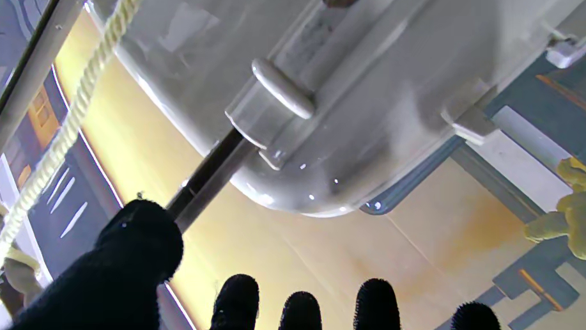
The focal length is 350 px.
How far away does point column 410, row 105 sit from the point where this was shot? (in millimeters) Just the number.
113
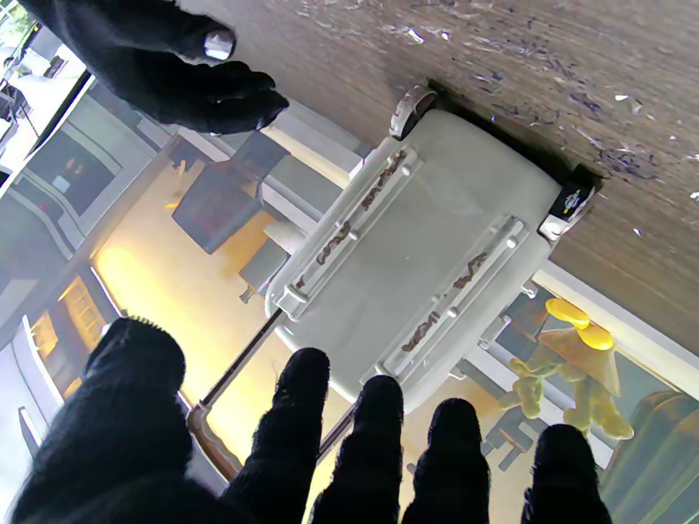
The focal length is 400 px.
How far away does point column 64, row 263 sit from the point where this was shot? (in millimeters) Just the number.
885
